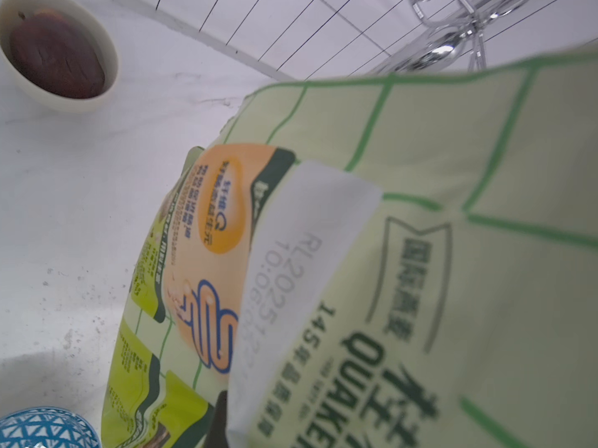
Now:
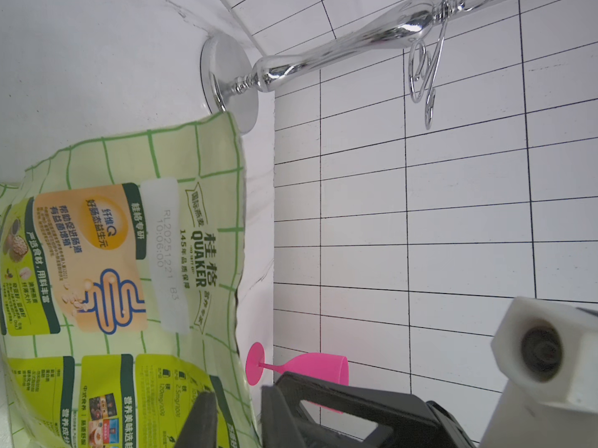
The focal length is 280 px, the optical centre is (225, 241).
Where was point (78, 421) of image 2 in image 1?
[143, 437]
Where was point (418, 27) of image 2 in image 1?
[449, 47]
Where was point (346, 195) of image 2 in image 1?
hidden
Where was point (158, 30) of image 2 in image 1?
[206, 124]
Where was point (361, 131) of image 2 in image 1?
hidden
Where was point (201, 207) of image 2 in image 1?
moved
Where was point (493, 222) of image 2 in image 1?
out of view
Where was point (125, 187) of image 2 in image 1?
moved
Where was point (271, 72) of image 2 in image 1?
hidden
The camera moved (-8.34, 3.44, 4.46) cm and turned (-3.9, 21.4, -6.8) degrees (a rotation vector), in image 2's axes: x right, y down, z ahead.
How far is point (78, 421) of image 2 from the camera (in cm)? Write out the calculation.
Match in image 1: (143, 437)
Lens distortion: small, but non-square pixels can throw off triangulation
Depth by eye ≈ 14.9 cm
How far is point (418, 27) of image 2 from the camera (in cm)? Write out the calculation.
Match in image 1: (449, 47)
Lens distortion: small, but non-square pixels can throw off triangulation
Depth by eye ≈ 33.4 cm
